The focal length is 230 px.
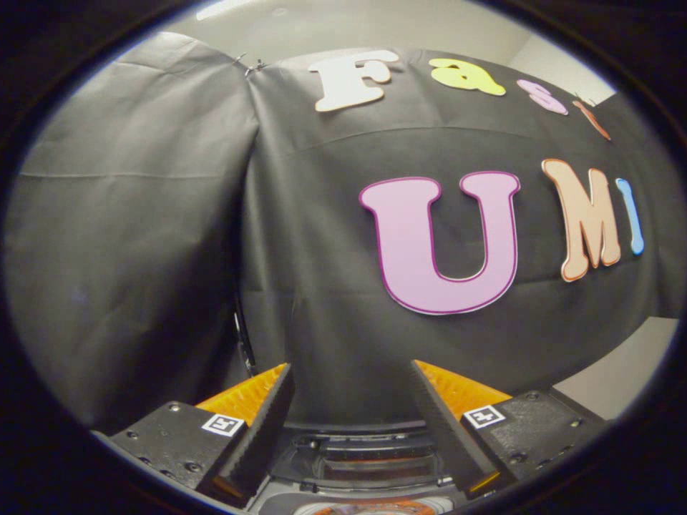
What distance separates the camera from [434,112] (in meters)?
0.38

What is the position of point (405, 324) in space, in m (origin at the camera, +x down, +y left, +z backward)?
(0.142, -0.115, -0.409)

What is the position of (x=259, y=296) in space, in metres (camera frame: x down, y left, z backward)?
(0.073, 0.140, -0.368)

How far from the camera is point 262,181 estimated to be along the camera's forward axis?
0.41m

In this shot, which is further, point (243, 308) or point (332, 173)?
point (332, 173)

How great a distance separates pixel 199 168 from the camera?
0.30 metres

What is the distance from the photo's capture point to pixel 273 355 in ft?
1.18

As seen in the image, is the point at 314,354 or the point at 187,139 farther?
the point at 314,354

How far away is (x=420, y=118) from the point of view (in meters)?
0.39

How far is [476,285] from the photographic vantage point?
372 mm

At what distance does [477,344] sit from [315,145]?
1.871 feet

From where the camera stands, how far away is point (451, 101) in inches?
14.52

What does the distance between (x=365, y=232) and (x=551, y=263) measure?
15.25 inches

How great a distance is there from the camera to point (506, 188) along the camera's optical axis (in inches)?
13.30

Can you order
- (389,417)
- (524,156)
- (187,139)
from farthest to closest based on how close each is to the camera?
(389,417) → (524,156) → (187,139)

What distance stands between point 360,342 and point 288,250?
243 millimetres

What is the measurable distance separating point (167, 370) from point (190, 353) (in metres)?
0.05

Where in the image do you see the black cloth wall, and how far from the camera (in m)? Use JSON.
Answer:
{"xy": [318, 285], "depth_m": 0.444}
